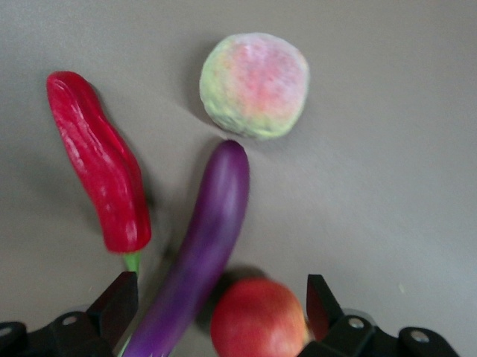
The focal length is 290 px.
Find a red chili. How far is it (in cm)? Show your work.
Position in the image: (97, 163)
Opposite edges: (66, 71), (140, 250)
Apparent size = sqrt((140 - 66)**2 + (250 - 71)**2) = 194 px
Physical size ~ 13.0 cm
Depth = focal length * physical size / apparent size = 290 * 13.0 / 194 = 19.4 cm
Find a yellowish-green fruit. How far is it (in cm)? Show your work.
Position in the image: (255, 85)
Opposite edges: (201, 71), (306, 97)
Apparent size = sqrt((306 - 201)**2 + (97 - 71)**2) = 108 px
Physical size ~ 7.0 cm
Depth = focal length * physical size / apparent size = 290 * 7.0 / 108 = 18.8 cm
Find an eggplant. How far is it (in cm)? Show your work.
Position in the image: (212, 223)
Opposite edges: (180, 249), (223, 268)
Apparent size = sqrt((223 - 180)**2 + (268 - 249)**2) = 47 px
Physical size ~ 3.6 cm
Depth = focal length * physical size / apparent size = 290 * 3.6 / 47 = 22.2 cm
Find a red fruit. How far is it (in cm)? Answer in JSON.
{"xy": [257, 320], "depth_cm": 20.1}
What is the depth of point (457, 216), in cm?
30.4
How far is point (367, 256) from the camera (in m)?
0.287
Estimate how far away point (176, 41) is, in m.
0.215
